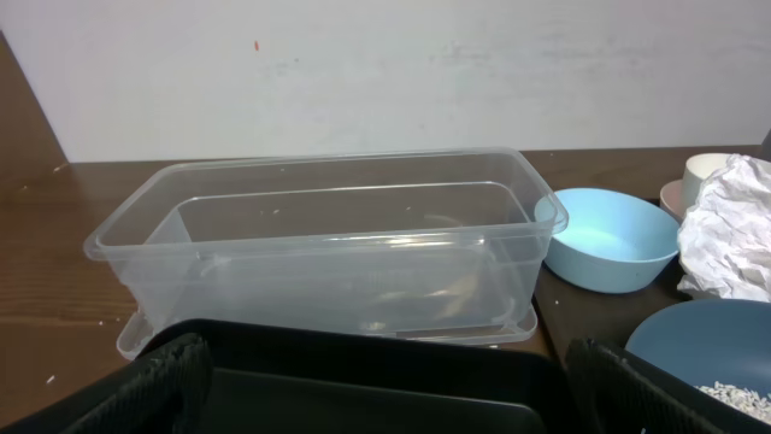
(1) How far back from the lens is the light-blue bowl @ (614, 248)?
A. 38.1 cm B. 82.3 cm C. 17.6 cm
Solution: A
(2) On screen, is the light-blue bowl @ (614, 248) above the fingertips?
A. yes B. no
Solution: A
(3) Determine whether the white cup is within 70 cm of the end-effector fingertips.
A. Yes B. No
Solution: A
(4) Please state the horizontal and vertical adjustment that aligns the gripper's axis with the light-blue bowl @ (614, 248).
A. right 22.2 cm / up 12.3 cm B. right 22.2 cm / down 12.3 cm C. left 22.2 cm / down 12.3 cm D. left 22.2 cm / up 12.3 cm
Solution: B
